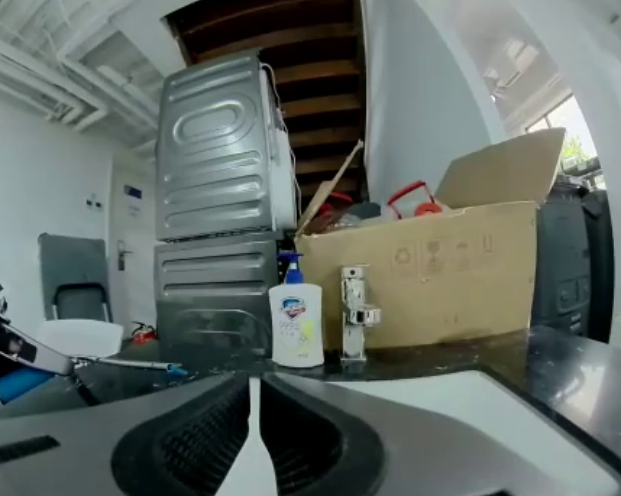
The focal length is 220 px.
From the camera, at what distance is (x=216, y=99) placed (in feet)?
2.52

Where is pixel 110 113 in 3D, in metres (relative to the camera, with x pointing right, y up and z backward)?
(-1.938, 1.477, -1.461)

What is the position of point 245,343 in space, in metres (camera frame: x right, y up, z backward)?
(-0.218, -0.337, -0.697)

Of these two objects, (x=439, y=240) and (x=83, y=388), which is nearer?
(x=83, y=388)

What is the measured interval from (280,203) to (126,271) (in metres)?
2.34

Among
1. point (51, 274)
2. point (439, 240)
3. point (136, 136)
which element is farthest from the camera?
point (136, 136)

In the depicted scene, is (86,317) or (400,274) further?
(86,317)

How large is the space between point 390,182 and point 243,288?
5.417 feet

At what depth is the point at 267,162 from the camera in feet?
2.47

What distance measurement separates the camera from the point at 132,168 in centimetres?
212.4

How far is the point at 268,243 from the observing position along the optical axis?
2.375 feet

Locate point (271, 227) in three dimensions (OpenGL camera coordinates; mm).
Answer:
(-131, 70, -738)

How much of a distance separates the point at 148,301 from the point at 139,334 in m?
1.81

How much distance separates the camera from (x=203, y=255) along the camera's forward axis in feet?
2.37

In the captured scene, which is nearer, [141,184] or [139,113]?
[139,113]

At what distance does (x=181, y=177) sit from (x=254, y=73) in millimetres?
549

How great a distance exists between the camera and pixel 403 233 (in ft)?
1.38

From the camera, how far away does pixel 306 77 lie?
4.904ft

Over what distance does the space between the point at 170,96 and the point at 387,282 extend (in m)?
1.15

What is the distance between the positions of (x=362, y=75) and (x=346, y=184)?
45.69 inches

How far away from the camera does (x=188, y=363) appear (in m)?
0.34

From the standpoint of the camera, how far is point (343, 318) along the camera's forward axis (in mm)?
387

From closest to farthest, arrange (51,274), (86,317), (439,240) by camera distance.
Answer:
1. (439,240)
2. (51,274)
3. (86,317)
